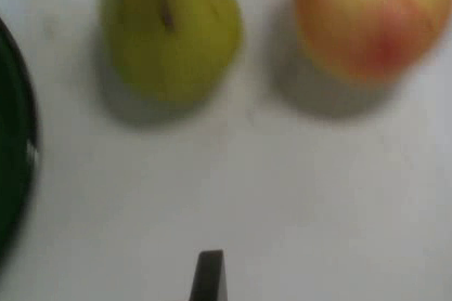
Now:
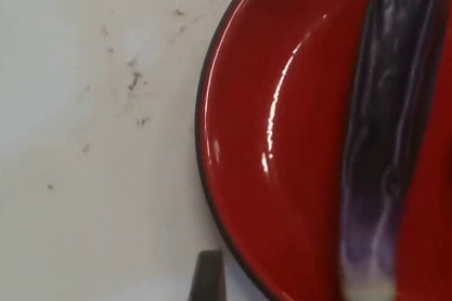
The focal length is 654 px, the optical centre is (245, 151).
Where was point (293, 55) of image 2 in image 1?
out of view
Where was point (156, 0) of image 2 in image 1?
out of view
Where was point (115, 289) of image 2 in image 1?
out of view
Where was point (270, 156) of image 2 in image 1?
out of view
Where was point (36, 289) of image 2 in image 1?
out of view
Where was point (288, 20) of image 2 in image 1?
out of view
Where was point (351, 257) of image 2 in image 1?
out of view
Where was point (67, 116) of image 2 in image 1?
out of view
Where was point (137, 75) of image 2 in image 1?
out of view
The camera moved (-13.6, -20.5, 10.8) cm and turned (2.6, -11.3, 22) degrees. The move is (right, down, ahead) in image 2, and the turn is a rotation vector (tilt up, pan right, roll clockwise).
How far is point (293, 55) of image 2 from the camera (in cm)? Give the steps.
Same point in image 1: out of view, so can't triangulate
Estimated depth ≈ 35.8 cm
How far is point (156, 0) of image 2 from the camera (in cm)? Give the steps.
Same point in image 1: out of view, so can't triangulate
Estimated depth ≈ 39.4 cm
